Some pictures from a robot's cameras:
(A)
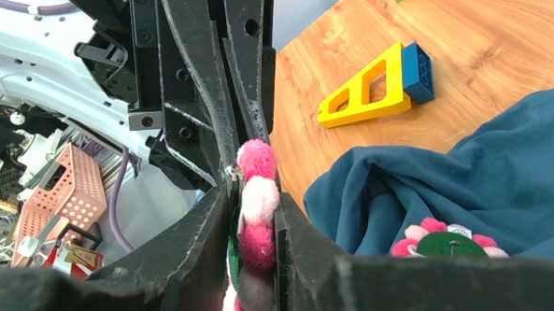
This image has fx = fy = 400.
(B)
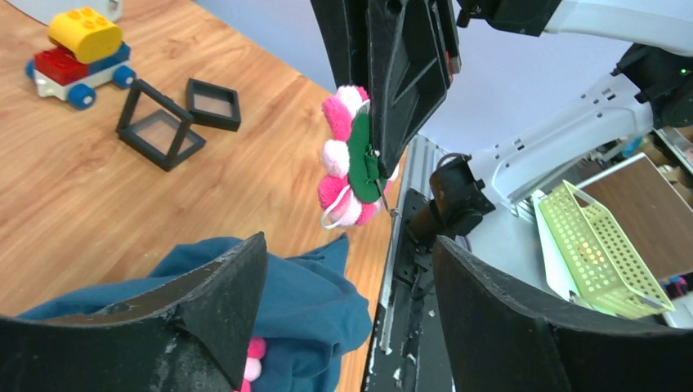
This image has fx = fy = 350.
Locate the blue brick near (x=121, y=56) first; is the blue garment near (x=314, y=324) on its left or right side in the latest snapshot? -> right
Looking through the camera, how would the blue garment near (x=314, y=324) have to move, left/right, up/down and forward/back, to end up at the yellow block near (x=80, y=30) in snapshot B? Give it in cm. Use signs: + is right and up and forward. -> (-25, 25, 13)
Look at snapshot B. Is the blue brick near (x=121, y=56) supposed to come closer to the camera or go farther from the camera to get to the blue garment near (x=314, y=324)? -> closer
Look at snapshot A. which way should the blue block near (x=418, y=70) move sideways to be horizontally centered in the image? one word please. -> left
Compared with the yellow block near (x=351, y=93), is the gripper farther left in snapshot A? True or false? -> true
